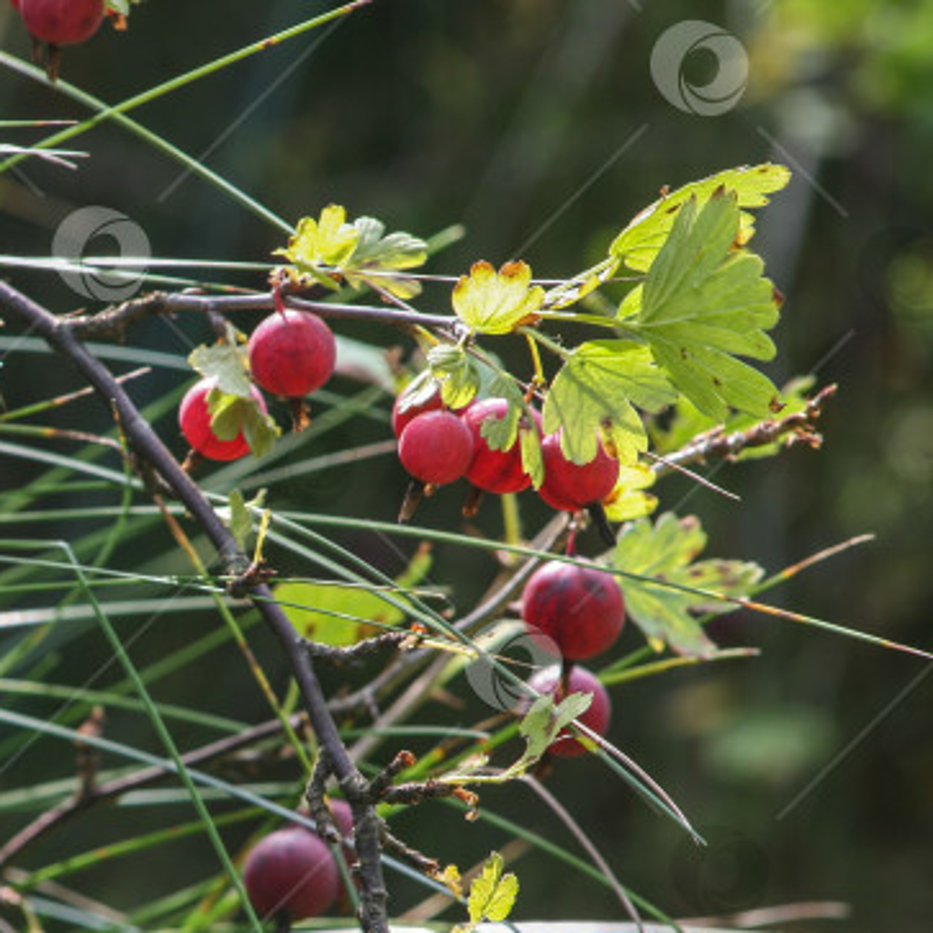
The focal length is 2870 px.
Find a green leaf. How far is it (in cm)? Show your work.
Location: (708, 312)
Opposite edges: (692, 199), (726, 417)
Span in the image = √((726 − 692)² + (417 − 199)²) = 221 px
Physical span ≈ 3.4 cm
Distance = focal length × physical span / span in the image = 2870 × 3.4 / 221 = 44.2 cm
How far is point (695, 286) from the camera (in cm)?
43.6
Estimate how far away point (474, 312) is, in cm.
43.9
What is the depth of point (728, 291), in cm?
43.6
